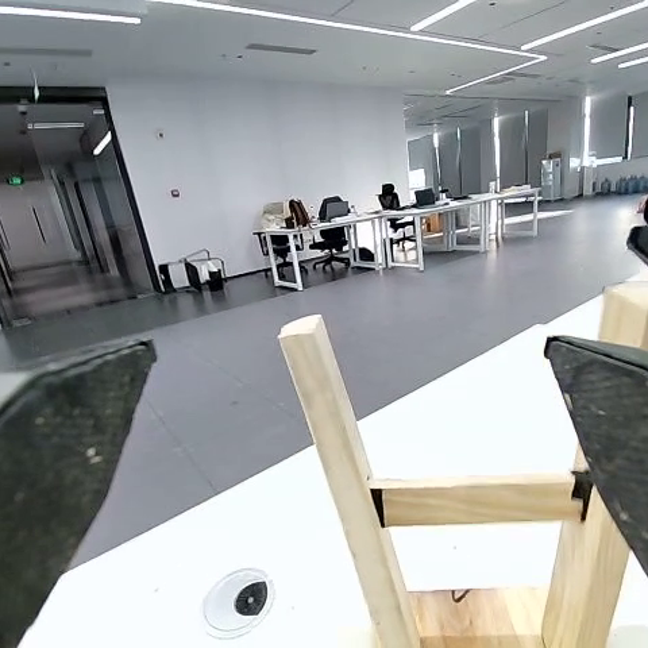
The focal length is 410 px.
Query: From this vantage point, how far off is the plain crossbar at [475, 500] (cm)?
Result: 20
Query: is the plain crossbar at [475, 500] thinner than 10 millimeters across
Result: no
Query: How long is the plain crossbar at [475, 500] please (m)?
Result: 0.09
